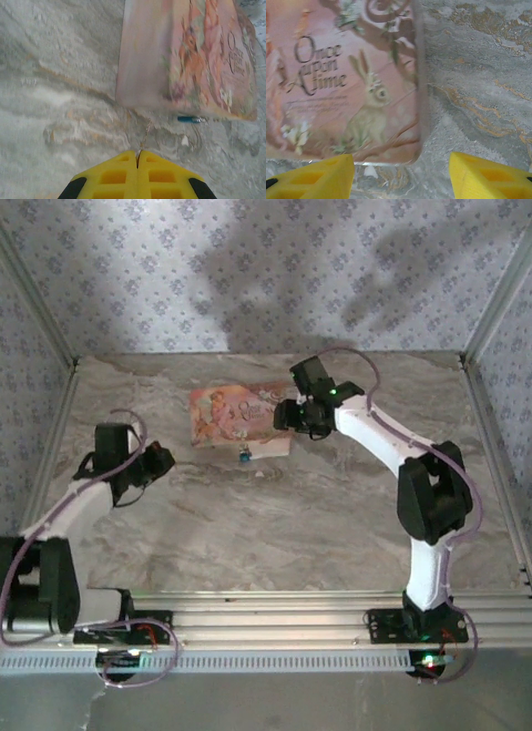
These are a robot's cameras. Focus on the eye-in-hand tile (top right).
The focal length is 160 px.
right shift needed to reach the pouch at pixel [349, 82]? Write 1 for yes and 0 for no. 0
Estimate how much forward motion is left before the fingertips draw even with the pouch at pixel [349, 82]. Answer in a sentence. Looking down the gripper's axis, the fingertips are behind the pouch at pixel [349, 82] by 66mm.
